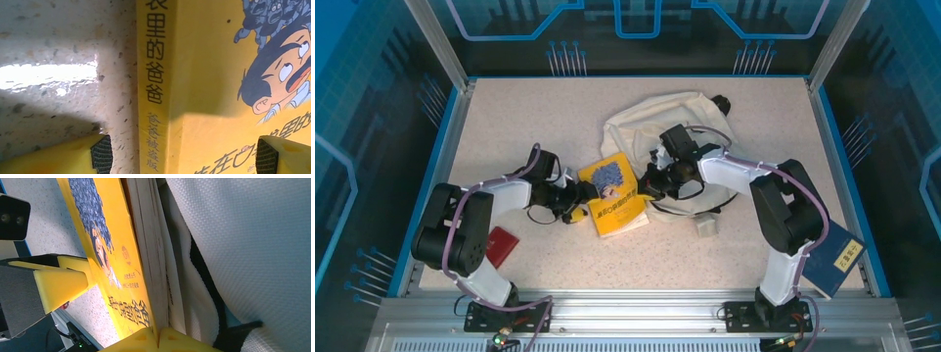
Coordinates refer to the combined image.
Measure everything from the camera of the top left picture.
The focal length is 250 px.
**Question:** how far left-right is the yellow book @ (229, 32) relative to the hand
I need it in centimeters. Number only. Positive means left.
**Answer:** -1.4

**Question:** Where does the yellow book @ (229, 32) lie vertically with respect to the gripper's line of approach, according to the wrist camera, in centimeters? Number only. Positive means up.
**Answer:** 4.6

